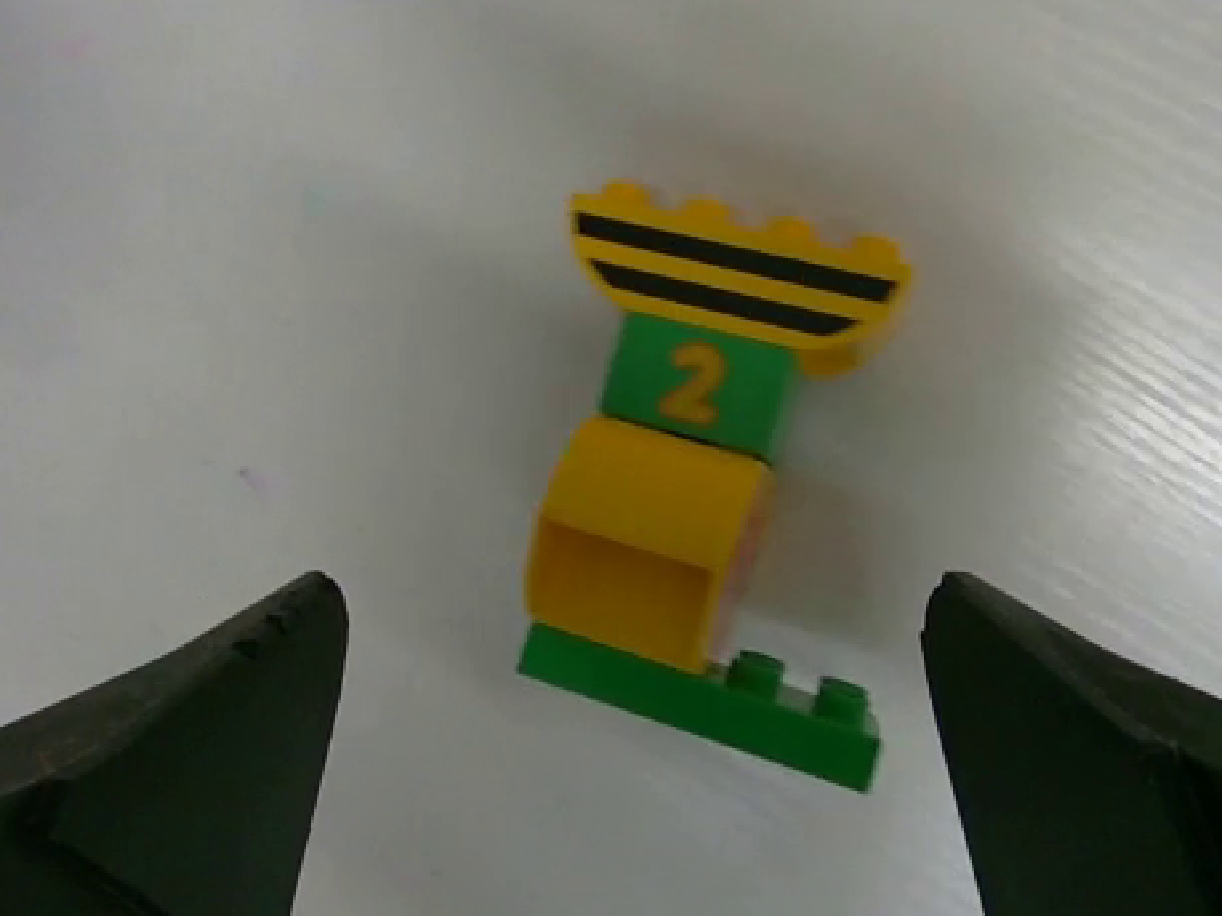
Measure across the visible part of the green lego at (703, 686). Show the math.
True size ≈ 6.3 cm
Endpoints: (530, 629), (879, 745)
Apparent size = sqrt((879 - 530)^2 + (745 - 629)^2) = 368 px
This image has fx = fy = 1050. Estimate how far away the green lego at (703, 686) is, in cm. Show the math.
Depth = focal length * true size / apparent size = 1050 * 6.3 / 368 = 18.0 cm
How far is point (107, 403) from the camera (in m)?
0.261
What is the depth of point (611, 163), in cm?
22.0
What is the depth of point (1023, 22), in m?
0.196
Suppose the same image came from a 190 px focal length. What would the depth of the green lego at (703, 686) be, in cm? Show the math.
Depth = focal length * true size / apparent size = 190 * 6.3 / 368 = 3.3 cm
